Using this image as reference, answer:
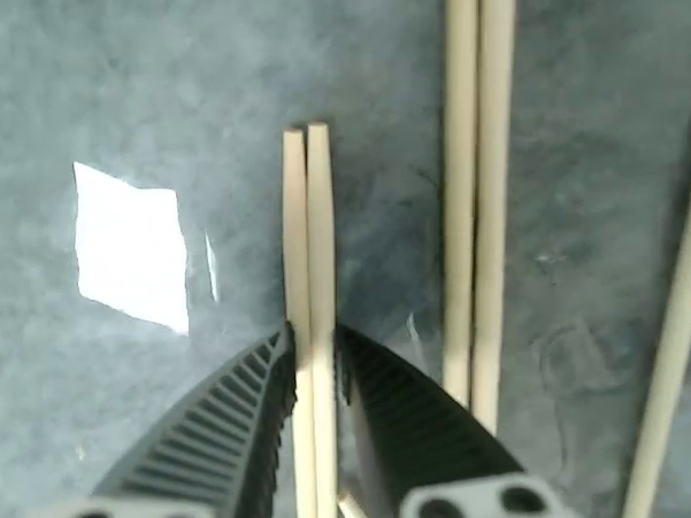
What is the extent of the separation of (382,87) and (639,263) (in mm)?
70

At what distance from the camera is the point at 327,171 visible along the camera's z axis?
104mm

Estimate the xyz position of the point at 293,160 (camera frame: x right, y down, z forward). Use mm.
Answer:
(-10, -20, 103)

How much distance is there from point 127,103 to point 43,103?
16 mm

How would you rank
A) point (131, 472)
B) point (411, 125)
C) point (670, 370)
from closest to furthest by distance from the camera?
point (131, 472), point (411, 125), point (670, 370)

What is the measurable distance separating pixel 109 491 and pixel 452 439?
0.054m

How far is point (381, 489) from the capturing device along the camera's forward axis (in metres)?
0.082

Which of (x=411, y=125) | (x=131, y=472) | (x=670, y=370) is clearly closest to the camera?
(x=131, y=472)

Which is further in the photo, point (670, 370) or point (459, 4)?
point (670, 370)

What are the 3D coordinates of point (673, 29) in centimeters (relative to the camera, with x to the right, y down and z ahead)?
(6.2, -4.3, 9.8)

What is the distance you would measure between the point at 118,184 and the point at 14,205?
0.072ft

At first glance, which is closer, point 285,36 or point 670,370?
point 285,36

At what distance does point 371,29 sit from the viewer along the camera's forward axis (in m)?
0.096

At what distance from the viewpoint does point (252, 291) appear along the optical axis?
0.116 metres

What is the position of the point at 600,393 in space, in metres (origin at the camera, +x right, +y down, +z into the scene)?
(0.063, 0.033, 0.130)

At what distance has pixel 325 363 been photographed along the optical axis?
11.8 cm

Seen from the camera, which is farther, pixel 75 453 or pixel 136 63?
pixel 75 453

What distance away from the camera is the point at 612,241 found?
0.375 ft

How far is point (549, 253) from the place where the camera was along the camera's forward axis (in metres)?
0.115

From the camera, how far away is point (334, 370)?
11.9 centimetres

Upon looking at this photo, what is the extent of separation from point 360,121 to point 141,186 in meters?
0.046

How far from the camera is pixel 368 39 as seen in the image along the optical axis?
0.096 meters
